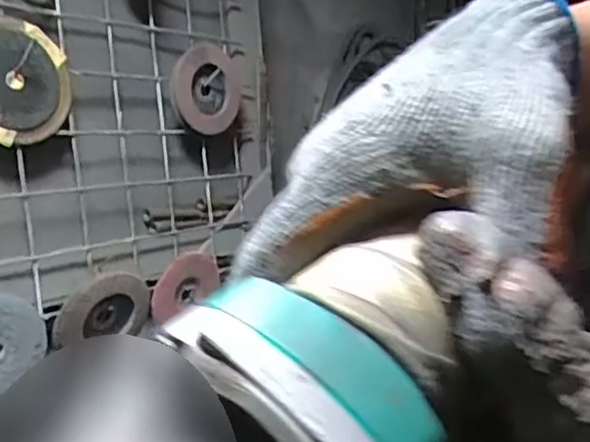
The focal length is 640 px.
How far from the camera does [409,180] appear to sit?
7.20 inches

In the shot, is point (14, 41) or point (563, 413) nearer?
point (563, 413)

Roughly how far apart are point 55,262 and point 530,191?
0.50 m

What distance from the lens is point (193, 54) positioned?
684 mm

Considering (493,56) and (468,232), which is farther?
(493,56)

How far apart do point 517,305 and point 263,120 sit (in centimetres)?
67.7

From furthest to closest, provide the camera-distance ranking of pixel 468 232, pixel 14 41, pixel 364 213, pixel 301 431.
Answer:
1. pixel 14 41
2. pixel 364 213
3. pixel 468 232
4. pixel 301 431

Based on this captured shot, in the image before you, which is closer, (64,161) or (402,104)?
(402,104)

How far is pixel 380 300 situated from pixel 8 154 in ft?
1.56

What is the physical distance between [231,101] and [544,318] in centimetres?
63.3

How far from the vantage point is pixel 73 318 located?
0.57m

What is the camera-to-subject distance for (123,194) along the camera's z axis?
63.4 centimetres

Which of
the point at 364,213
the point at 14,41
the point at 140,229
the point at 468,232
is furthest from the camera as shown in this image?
the point at 140,229

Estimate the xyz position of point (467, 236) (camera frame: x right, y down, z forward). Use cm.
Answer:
(4.4, 0.4, 16.0)

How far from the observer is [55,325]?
0.57m

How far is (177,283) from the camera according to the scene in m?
0.66

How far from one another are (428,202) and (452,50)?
5.3 centimetres

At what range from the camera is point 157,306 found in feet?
2.17

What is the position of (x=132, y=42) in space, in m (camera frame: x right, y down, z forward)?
(-0.157, -0.174, 0.647)

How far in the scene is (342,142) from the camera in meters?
0.19

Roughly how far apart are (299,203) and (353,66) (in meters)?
0.91

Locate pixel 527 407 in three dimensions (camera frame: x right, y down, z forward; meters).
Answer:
(0.055, 0.045, 0.148)

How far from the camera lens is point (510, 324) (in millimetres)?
146
